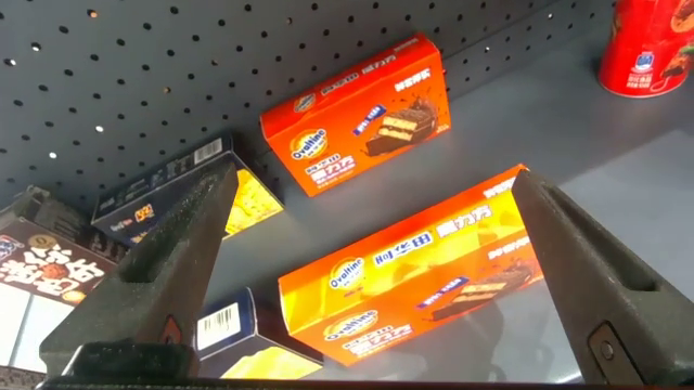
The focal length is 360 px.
1. Would the red canister appear on the left or right if this photo were shown unmirrored?
Right
2. Swinging the camera to the left, is the red canister lost from view earlier or later than the middle of the current shot?
Earlier
